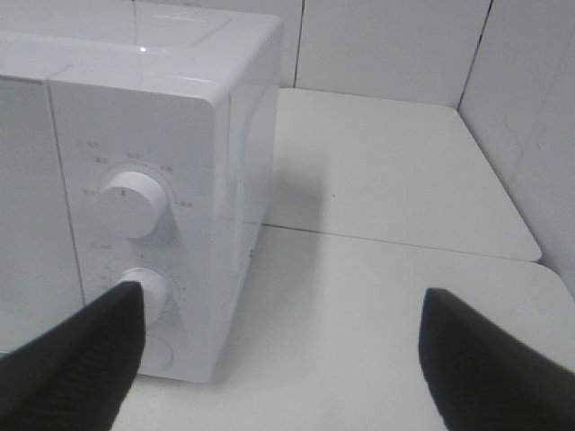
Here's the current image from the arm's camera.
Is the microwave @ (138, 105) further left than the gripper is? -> yes
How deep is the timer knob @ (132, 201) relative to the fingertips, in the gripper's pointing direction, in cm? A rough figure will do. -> 14 centimeters
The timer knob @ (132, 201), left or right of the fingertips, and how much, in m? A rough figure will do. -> 0.09 meters to the left
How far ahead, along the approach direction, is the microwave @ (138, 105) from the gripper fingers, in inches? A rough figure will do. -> 6 inches
